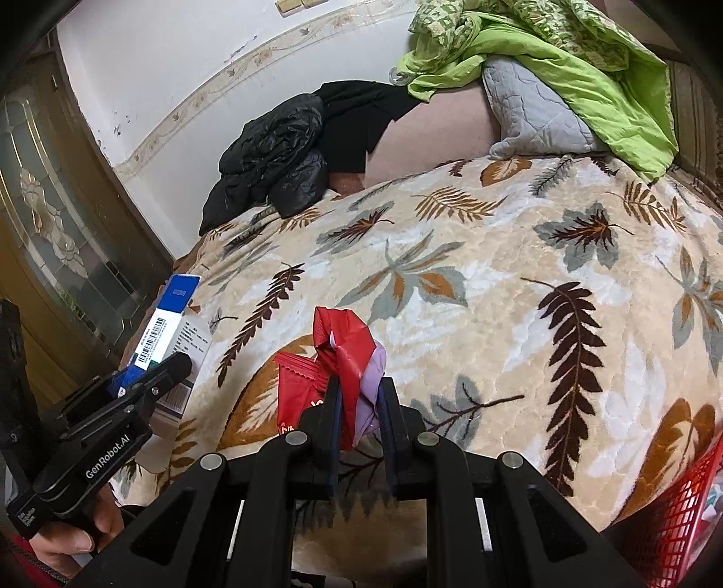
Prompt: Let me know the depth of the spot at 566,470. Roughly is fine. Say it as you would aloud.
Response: Twelve centimetres.

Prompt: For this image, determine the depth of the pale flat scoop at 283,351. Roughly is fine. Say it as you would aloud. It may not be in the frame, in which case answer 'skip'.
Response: skip

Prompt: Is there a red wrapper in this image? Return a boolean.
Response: True

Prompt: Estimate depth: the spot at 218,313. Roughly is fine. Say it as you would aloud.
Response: Forty-one centimetres.

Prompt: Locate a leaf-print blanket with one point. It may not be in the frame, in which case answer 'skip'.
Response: 497,281

